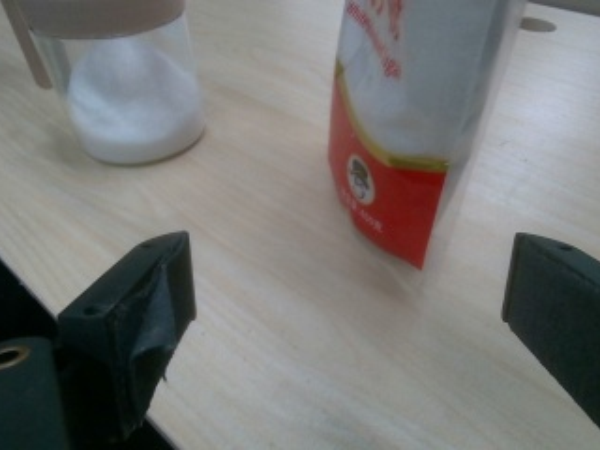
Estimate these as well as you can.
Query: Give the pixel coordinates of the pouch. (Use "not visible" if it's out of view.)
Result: [415, 120]
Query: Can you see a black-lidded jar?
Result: No
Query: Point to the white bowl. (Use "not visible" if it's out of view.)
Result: not visible
